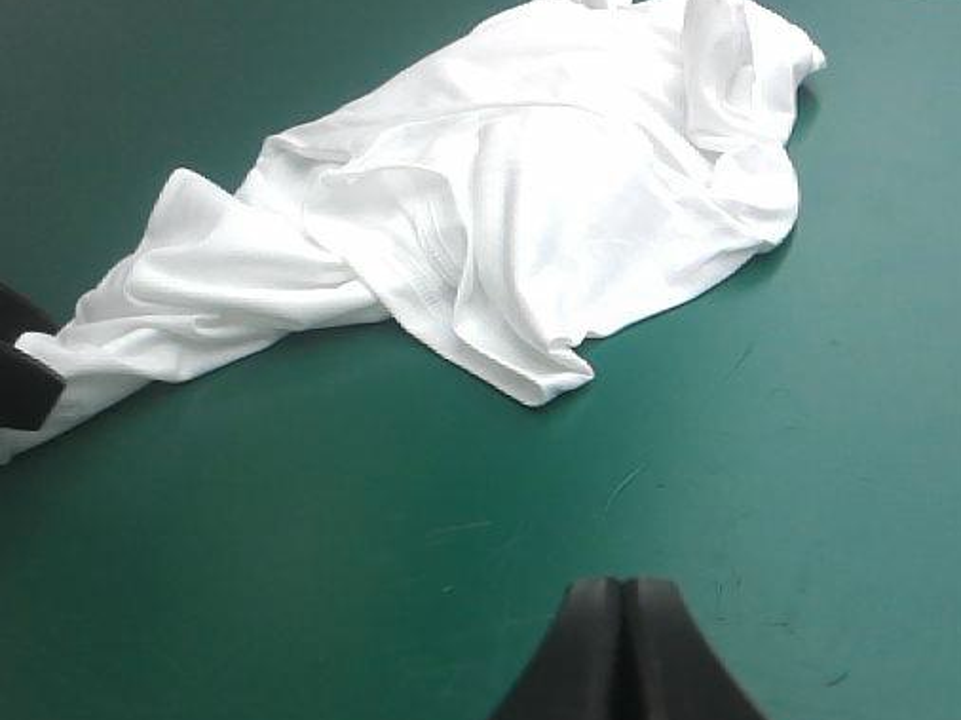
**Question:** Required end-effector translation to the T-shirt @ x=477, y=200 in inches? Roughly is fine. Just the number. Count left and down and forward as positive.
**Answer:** 2, 0, 13

